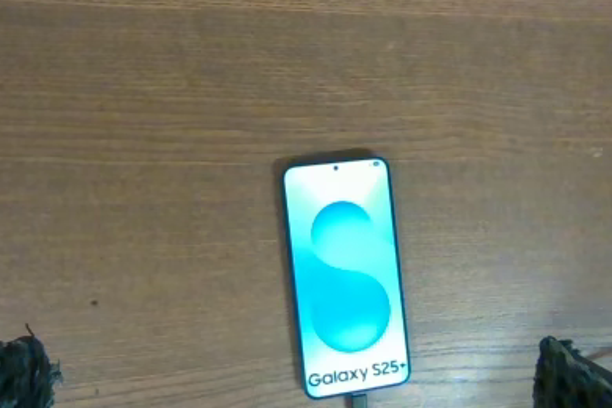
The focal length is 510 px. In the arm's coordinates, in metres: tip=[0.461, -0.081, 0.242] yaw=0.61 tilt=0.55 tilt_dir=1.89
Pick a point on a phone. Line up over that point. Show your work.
Phone: at (338, 193)
Spot straight below the gripper: (234, 264)
Gap right in the picture ≈ 0.068 m
Gap up in the picture ≈ 0.048 m
Picture right, in the arm's axes = (cos(yaw), sin(yaw)) = (cos(0.61), sin(0.61)) = (0.820, 0.573)
Picture up, in the arm's axes = (-sin(yaw), cos(yaw)) = (-0.573, 0.820)
Move = gap right × picture right + gap up × picture up = 0.068 × (0.820, 0.573) + 0.048 × (-0.573, 0.820) = (0.028, 0.078) m
Target = tip + move = (0.461, -0.081) + (0.028, 0.078) = (0.489, -0.003) m
Length of the move = √(0.028² + 0.078²) = 0.083 m
Already lined up (within 0.02 m)? 0.083 ≥ 0.02, so no
